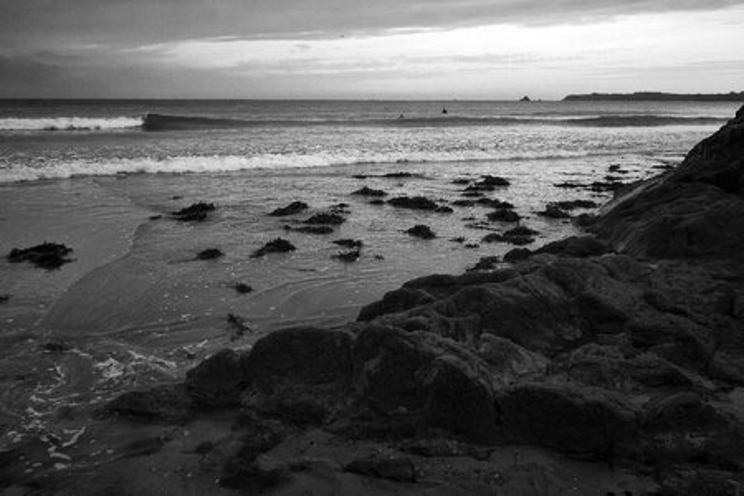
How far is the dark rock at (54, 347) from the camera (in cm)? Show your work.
Edge pixels: (42, 347), (68, 347)
True size ~ 29.3 cm
Apparent size = 68 - 42 = 26 px
Focal length ~ 610 px
Depth = focal length * true size / apparent size = 610 * 29.3 / 26 = 687.4 cm
